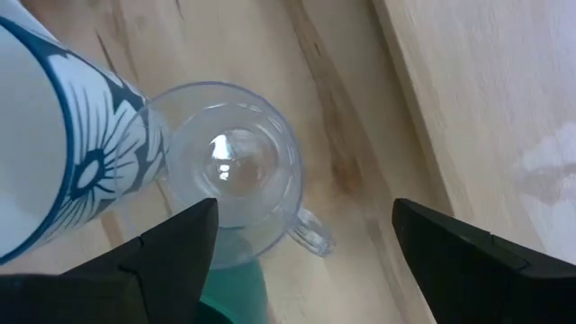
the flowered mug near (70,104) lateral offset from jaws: 0.077 metres left
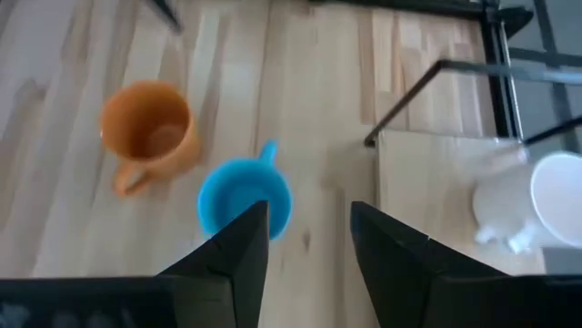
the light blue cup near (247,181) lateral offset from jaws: 0.060 metres left
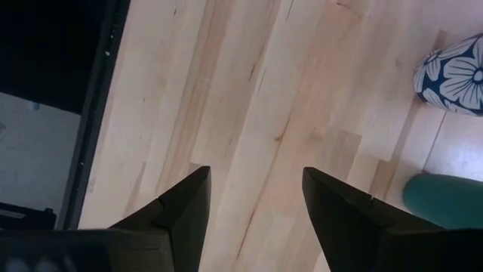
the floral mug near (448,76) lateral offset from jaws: 0.180 metres right
